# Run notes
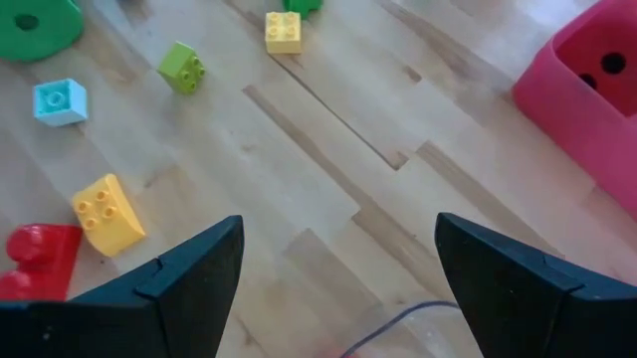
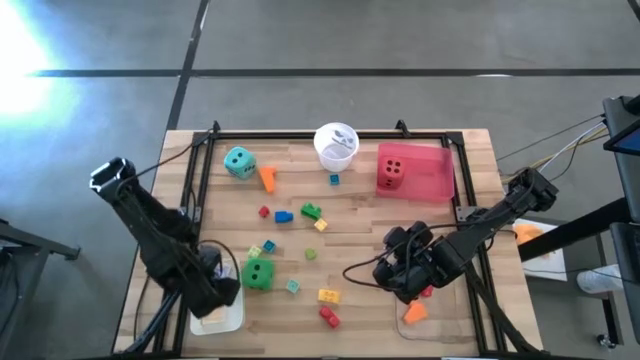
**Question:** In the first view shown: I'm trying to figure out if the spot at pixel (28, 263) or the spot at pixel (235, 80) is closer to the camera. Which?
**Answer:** spot at pixel (28, 263)

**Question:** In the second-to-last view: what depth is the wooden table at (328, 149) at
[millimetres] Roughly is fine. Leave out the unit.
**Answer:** 289

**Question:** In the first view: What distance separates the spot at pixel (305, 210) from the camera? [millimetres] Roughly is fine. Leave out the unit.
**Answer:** 274

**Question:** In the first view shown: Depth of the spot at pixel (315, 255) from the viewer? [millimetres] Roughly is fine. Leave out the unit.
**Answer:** 264

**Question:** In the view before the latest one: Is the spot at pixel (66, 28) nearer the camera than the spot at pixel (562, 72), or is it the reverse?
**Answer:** spot at pixel (562, 72)

